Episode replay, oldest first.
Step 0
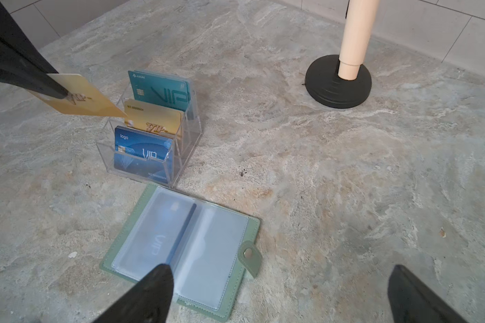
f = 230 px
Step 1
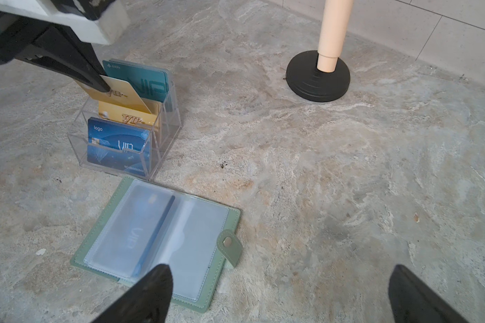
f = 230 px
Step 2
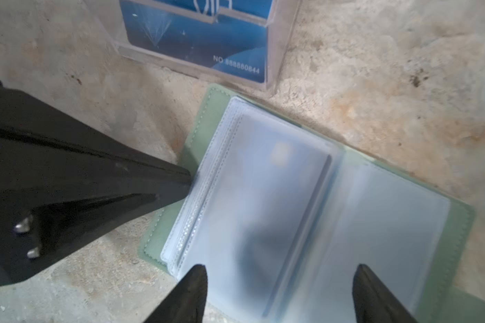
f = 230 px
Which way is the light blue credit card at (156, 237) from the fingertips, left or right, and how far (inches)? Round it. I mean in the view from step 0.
left: 5 inches
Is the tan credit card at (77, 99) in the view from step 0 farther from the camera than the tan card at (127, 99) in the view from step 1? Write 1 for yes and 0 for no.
0
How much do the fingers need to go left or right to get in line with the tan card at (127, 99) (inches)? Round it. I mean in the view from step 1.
left: 7 inches
